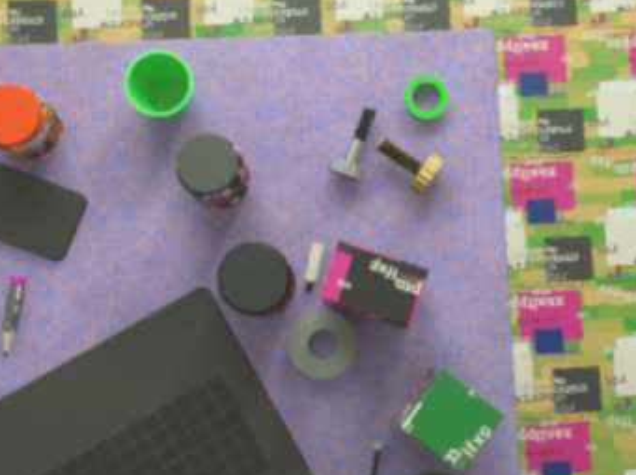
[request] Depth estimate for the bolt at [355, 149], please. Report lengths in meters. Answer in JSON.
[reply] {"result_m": 1.43}
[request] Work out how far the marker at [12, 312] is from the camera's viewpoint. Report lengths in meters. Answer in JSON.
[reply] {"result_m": 1.44}
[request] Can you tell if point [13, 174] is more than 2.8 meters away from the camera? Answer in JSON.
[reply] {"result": false}
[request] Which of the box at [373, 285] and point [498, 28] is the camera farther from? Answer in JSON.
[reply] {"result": "point [498, 28]"}
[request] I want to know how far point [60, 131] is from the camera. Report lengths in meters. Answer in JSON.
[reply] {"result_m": 1.45}
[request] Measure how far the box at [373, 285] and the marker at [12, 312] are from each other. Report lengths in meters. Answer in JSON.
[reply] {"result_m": 0.41}
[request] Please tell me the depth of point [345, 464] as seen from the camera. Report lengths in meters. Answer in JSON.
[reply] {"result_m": 1.43}
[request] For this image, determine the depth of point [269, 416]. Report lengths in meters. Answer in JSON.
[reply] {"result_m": 1.42}
